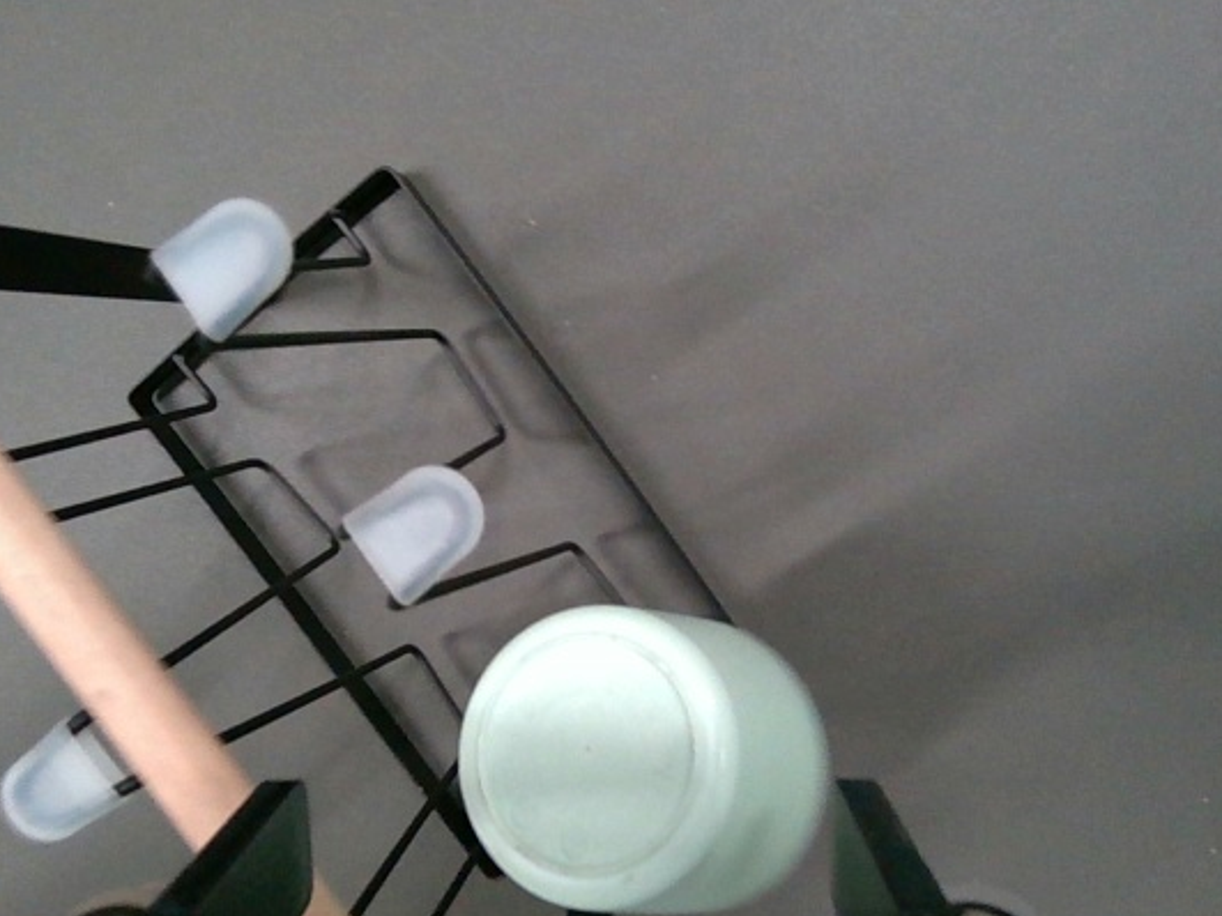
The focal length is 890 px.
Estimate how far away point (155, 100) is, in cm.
31.6
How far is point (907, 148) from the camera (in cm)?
29.0
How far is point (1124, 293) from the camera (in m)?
0.290
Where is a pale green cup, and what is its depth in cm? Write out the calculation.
Location: (638, 762)
Endpoints: (644, 611), (644, 912)
Size in pixels = 912 − 611 = 301 px
Actual size ≈ 5.4 cm
Depth = focal length × actual size / size in pixels = 890 × 5.4 / 301 = 16.0 cm
